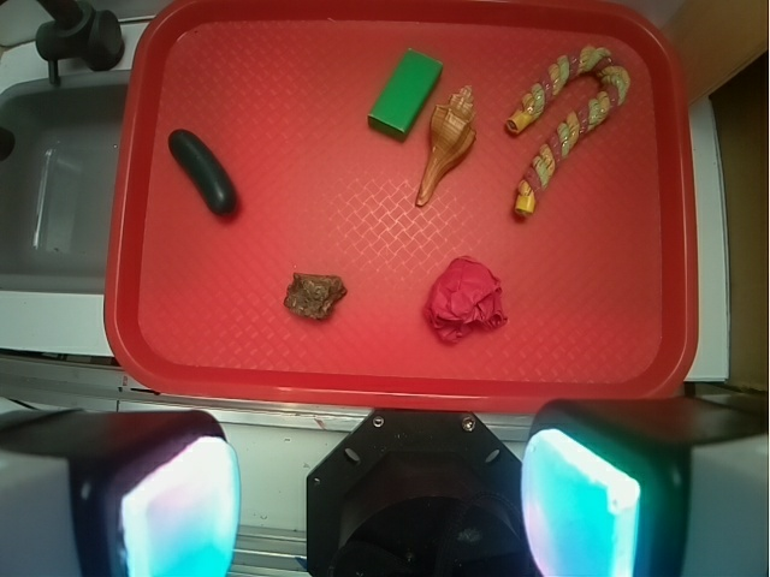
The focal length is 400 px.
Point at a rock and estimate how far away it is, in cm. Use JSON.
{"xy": [314, 295], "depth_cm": 26.2}
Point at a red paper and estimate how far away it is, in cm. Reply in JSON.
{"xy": [465, 299], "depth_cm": 23.9}
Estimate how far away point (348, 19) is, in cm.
29.4
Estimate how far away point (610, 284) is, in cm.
27.8
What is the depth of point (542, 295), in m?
0.278
